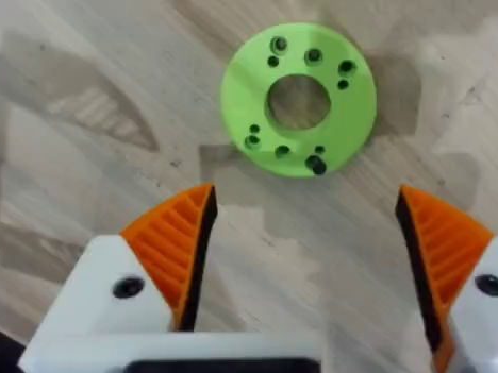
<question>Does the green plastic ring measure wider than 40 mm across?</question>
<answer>yep</answer>
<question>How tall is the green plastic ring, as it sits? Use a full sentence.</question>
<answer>In this pose, the height of the green plastic ring is 20 mm.</answer>
